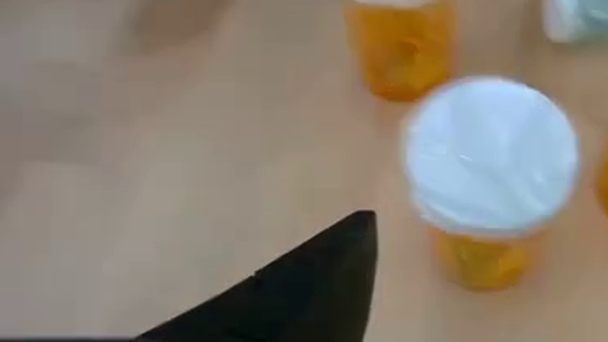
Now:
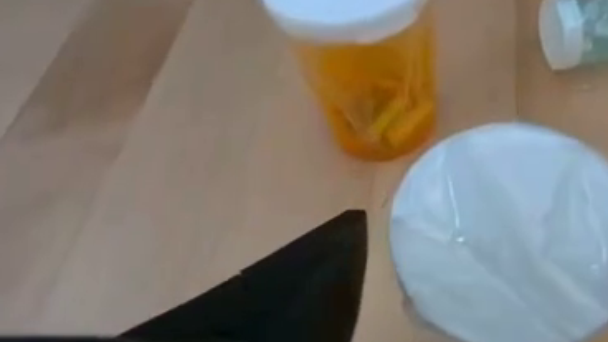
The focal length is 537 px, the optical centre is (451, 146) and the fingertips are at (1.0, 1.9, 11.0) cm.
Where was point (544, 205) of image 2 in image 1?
[514, 139]
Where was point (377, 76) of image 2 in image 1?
[406, 35]
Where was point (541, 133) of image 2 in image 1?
[523, 89]
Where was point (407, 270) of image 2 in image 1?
[416, 169]
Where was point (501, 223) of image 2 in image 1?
[483, 146]
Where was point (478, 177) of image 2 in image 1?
[471, 116]
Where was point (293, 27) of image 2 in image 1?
out of view
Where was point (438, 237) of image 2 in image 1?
[438, 150]
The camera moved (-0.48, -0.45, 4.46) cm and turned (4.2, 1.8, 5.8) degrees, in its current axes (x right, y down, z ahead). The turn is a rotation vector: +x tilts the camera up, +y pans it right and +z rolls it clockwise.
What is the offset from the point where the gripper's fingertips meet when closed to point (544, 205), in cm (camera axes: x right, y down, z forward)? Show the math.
Same point in image 1: (514, 139)
Lens distortion: small
With the camera's turn undone = (514, 139) rotated by (-4.2, -1.8, -5.8) degrees = (498, 173)
Disparity in x = 498 - 544 = -46 px
Pixels from centre = 498 - 451 = 47 px
Depth = (focal length * move right - pixels from centre * move ahead) / disparity = (537 * (-0.48) - 47 * 4.46) / (-46) = (-257.76 - 209.62) / (-46) = -467.38 / (-46) = 10.2 cm
Right of the camera = (x - centre x) * depth / focal length = (544 - 451) * 10.2 / 537 = 1.8 cm
Down from the camera = (y - centre y) * depth / focal length = (205 - 146) * 10.2 / 537 = 1.1 cm
Offset = (right, down, depth) - fingertips = (1.8, 1.1, 10.2) - (1.0, 1.9, 11.0) = (0.8, -0.8, -0.8) cm
Between the fingers? yes
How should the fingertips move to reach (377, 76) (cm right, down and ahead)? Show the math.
Same point in image 1: (406, 35)
Lens distortion: small
With the camera's turn undone = (406, 35) rotated by (-4.2, -1.8, -5.8) degrees = (381, 81)
Disparity in y = 81 - 76 = 5 px, too small to triangulate
Depth by eye: about 14.9 cm
Right of the camera = (x - centre x) * depth / focal length = (377 - 451) * 14.9 / 537 = -2.1 cm
Down from the camera = (y - centre y) * depth / focal length = (76 - 146) * 14.9 / 537 = -1.9 cm
Offset = (right, down, depth) - fingertips = (-2.1, -1.9, 14.9) - (1.0, 1.9, 11.0) = (-3.1, -3.8, 3.9) cm
Between the fingers? no
